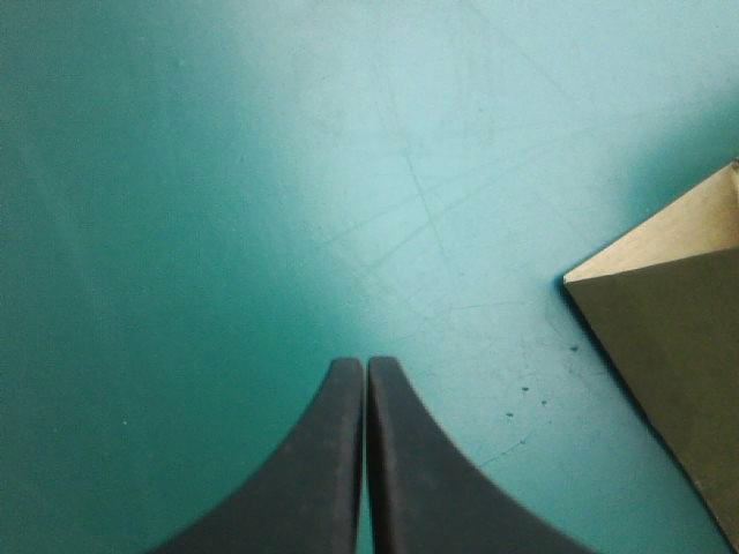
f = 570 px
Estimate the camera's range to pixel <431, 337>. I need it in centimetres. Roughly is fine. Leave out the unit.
27
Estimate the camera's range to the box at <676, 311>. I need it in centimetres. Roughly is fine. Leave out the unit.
21
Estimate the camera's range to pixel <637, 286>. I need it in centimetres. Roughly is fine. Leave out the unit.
22
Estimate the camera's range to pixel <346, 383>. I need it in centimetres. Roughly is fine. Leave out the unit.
10
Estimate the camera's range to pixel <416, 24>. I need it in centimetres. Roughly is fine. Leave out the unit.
29
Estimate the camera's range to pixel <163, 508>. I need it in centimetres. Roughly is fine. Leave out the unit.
26
